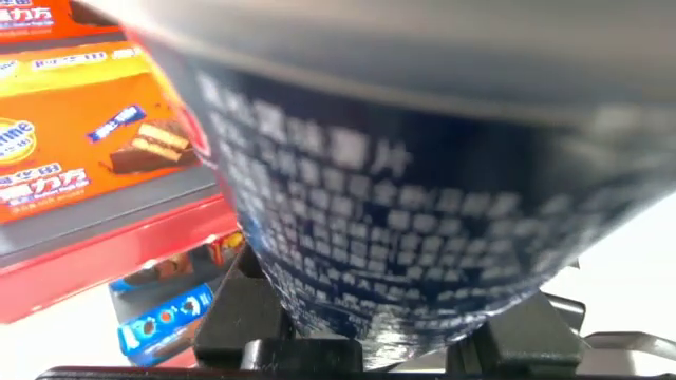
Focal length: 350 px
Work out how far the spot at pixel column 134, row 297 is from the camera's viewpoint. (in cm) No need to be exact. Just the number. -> 58
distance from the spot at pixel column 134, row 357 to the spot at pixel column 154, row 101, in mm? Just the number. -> 418
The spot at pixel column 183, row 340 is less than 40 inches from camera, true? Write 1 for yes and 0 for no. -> 1
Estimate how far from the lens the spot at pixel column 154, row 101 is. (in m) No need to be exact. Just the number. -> 0.25
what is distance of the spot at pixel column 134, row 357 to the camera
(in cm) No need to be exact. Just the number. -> 49
